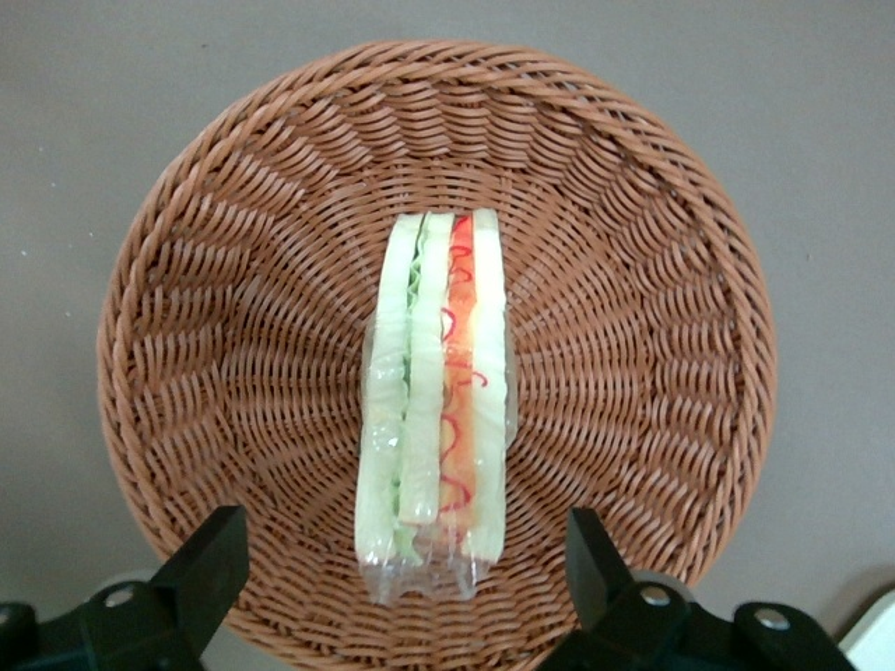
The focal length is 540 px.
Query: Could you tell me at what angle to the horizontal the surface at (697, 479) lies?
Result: ~65 degrees
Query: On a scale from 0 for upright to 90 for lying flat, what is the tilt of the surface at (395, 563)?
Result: ~78 degrees
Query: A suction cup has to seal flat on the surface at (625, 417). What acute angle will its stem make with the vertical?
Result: ~3 degrees
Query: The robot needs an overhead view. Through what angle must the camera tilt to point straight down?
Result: ~9 degrees
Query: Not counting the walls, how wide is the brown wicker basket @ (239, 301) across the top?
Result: ~26.5 cm
